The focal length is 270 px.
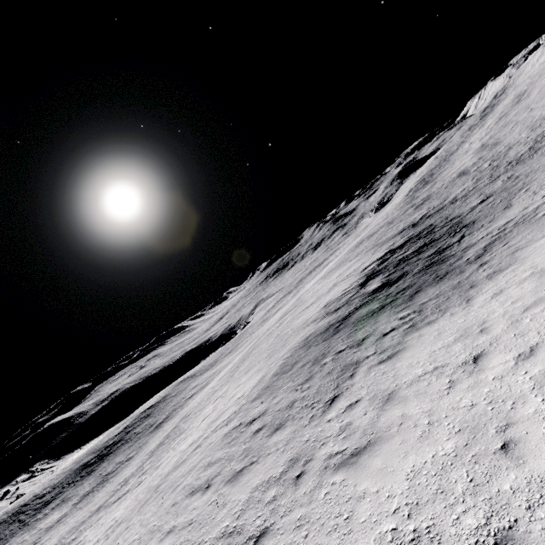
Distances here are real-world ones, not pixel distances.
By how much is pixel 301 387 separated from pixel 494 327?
6908 millimetres

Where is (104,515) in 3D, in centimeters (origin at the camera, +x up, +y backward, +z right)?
(-1925, -2158, -1332)

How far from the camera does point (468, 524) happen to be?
317cm

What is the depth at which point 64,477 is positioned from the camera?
170ft

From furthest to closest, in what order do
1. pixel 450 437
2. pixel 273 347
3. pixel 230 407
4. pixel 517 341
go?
pixel 273 347 → pixel 230 407 → pixel 517 341 → pixel 450 437

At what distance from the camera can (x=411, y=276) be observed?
646 inches

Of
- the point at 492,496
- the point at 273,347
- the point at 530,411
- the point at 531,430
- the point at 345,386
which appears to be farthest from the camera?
the point at 273,347

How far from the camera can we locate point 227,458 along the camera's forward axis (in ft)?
30.7

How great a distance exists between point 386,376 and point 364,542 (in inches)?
184

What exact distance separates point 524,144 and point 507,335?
38.9 meters

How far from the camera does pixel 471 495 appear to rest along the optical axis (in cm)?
346

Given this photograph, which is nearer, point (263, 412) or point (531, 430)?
point (531, 430)

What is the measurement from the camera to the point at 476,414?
183 inches

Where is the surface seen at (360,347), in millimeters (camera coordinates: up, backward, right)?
(-3096, -11195, 3621)

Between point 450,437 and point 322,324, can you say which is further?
point 322,324

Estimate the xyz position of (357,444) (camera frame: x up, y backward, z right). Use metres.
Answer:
(-3.74, -5.94, 1.85)

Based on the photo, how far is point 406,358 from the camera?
325 inches

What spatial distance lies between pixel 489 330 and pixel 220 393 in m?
21.5

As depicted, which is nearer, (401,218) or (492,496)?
(492,496)

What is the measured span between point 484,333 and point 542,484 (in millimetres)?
4638

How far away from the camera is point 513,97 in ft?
233

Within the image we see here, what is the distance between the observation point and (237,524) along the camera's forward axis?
5875mm

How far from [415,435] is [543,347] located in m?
2.86
